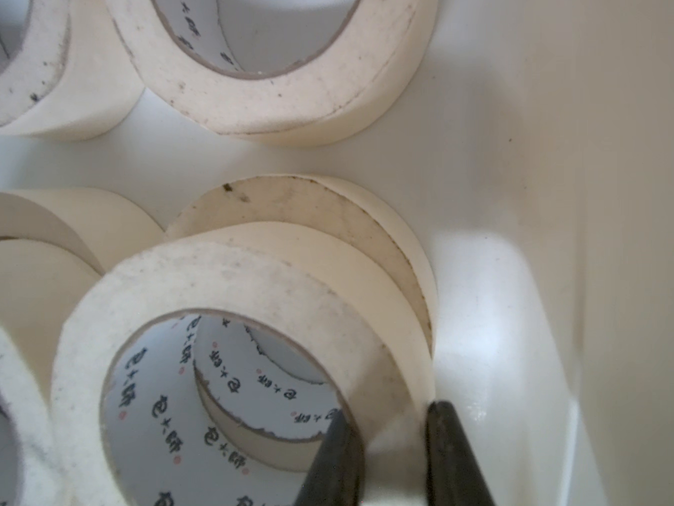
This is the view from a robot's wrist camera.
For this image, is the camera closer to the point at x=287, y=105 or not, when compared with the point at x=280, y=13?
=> yes
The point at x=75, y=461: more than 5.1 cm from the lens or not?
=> yes
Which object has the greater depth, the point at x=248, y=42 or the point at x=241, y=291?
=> the point at x=248, y=42
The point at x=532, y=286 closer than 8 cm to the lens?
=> no
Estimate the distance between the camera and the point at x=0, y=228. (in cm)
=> about 16.1 cm
